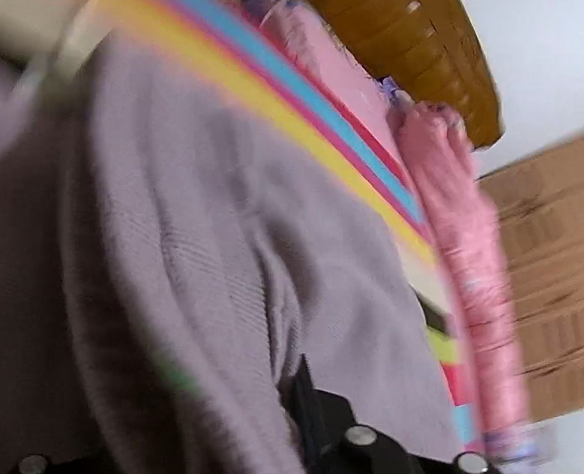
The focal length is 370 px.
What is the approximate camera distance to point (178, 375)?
0.229ft

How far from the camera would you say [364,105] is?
45.48 inches

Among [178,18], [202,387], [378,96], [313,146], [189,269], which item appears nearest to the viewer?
[202,387]

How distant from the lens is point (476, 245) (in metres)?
1.229

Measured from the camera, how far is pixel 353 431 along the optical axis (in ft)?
0.256

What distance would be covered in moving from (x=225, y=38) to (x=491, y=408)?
120.5cm

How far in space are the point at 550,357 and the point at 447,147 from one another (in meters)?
1.877

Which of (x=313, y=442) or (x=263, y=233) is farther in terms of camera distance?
(x=263, y=233)

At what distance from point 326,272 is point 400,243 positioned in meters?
0.379

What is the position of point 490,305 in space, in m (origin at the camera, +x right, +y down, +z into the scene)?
(0.707, 0.222, 1.162)

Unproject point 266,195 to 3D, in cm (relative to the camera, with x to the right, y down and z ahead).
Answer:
(-1.0, -1.6, 14.1)

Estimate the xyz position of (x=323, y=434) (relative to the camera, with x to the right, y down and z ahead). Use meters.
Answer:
(0.008, 0.046, 0.079)

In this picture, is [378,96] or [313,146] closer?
[313,146]

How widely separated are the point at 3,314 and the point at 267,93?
29.6cm

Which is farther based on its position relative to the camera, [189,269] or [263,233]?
[263,233]

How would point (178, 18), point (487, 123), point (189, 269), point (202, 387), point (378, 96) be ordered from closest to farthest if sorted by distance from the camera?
point (202, 387)
point (189, 269)
point (178, 18)
point (378, 96)
point (487, 123)

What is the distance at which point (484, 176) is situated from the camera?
2.810 m

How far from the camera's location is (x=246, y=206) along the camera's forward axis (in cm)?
13.2

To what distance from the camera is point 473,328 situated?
111.9 centimetres

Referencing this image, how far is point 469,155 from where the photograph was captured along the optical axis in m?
1.322

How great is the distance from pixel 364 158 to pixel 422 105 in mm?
1159

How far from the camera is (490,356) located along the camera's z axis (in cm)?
105.3

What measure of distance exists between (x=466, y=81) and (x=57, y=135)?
2.123m
